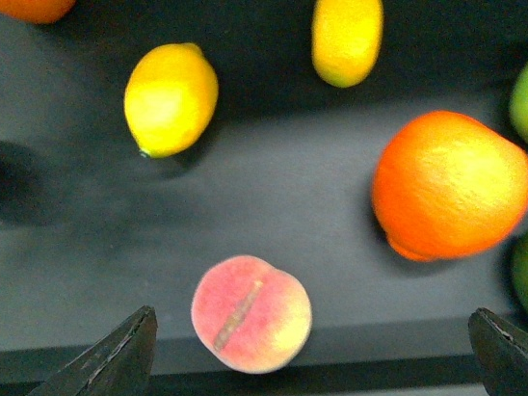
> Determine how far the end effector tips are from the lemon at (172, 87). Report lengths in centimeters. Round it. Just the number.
25
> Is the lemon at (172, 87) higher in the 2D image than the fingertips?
yes
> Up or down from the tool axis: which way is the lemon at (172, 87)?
up
